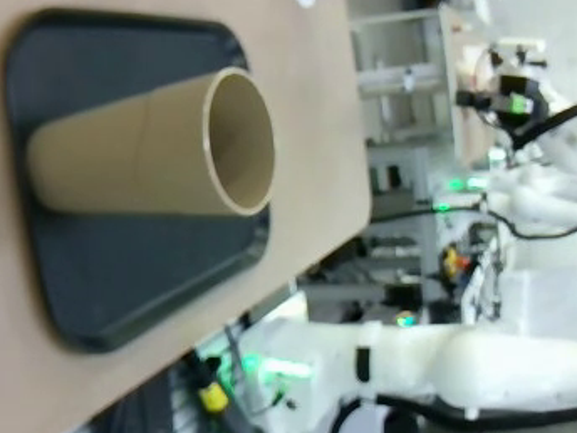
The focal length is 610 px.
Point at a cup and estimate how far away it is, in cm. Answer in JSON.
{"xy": [181, 148], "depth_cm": 32.4}
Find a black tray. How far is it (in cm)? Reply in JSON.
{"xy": [118, 274], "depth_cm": 48.6}
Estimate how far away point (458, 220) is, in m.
2.228
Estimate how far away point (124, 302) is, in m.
0.494
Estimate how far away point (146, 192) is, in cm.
35.3
